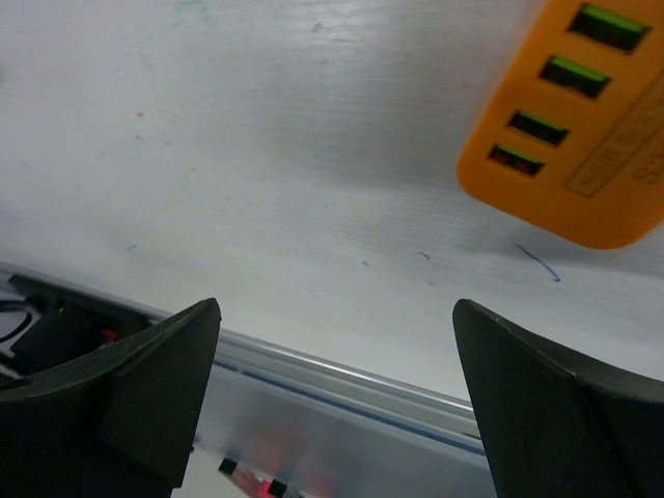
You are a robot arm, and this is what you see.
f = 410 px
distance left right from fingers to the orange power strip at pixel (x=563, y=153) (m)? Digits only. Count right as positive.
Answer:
+0.051
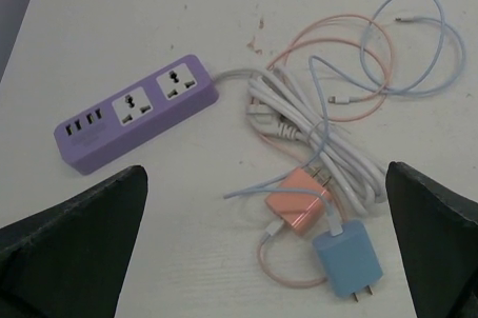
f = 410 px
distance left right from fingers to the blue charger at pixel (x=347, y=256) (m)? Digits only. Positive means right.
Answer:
+0.052
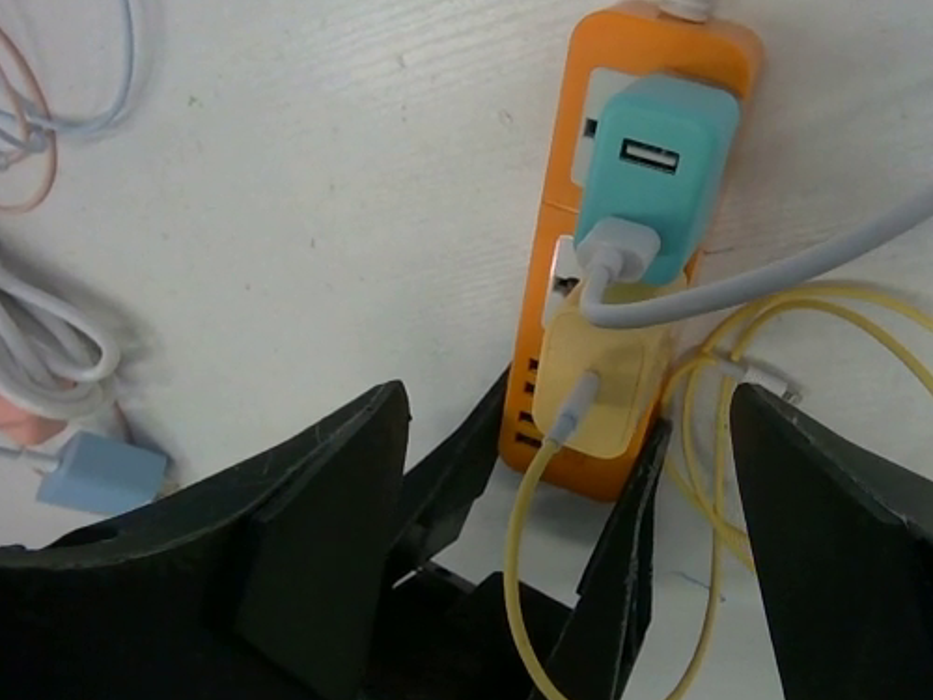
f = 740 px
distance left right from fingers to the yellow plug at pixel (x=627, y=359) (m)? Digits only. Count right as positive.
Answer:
+0.015
